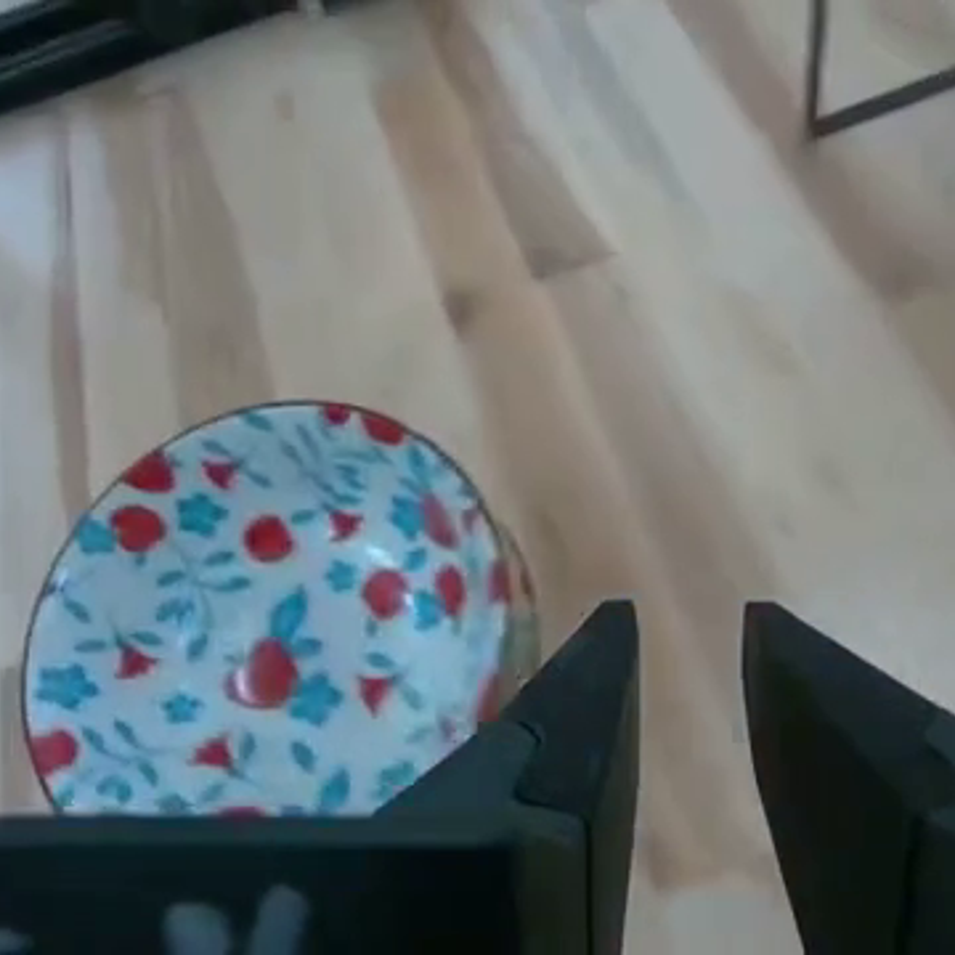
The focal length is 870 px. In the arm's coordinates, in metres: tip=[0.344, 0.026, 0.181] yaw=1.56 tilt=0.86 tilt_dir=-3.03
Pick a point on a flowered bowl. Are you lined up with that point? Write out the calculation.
Flowered bowl: at (282, 640)
Going straight down, the gripper lands at: (722, 821)
Offset right in the picture ~ -0.123 m
Offset up in the picture ~ 0.043 m
Picture right, in the arm's axes = (cos(yaw), sin(yaw)) = (cos(1.56), sin(1.56)) = (0.011, 1.000)
Picture up, in the arm's axes = (-sin(yaw), cos(yaw)) = (-1.000, 0.011)
Move = offset right * picture right + offset up * picture up = -0.123 * (0.011, 1.000) + 0.043 * (-1.000, 0.011) = (-0.044, -0.123) m
Target = tip + move = (0.344, 0.026) + (-0.044, -0.123) = (0.300, -0.097) m
Length of the move = sqrt((-0.044)**2 + (-0.123)**2) = 0.131 m
Lined up (within 0.02 m)? 0.131 >= 0.02, so no
